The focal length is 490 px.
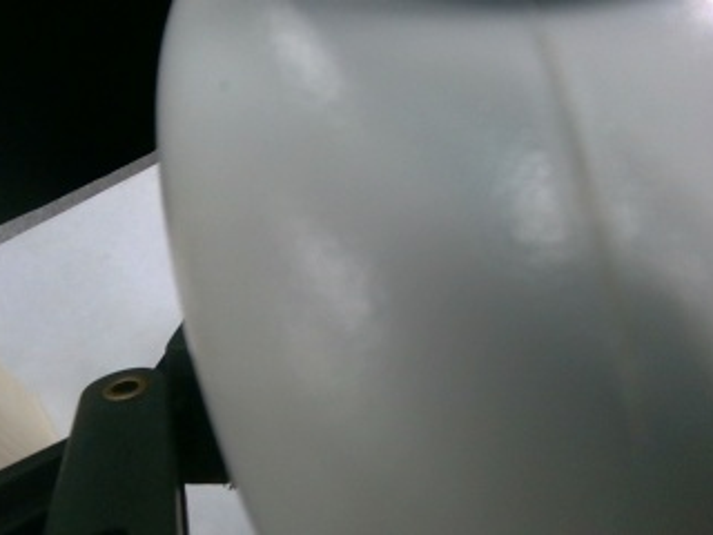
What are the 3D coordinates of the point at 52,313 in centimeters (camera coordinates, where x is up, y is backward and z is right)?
(-3.7, -38.9, -24.7)

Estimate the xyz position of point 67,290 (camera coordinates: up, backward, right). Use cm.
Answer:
(-2.0, -40.5, -24.3)

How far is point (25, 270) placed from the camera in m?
0.419

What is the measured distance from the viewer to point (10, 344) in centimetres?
36.8

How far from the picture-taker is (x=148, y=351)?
1.203 ft

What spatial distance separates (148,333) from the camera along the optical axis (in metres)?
0.377

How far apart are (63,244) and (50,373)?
0.142m

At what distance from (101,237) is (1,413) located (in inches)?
9.06

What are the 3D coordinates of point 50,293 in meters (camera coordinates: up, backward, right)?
(-0.022, -0.403, -0.258)

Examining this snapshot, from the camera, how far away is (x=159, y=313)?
0.391 meters

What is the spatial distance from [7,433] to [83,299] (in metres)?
0.162

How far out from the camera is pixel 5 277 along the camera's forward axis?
1.356 ft

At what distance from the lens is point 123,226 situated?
460 millimetres

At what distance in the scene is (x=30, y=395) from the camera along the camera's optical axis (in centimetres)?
33.2

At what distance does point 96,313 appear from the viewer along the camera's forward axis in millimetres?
390
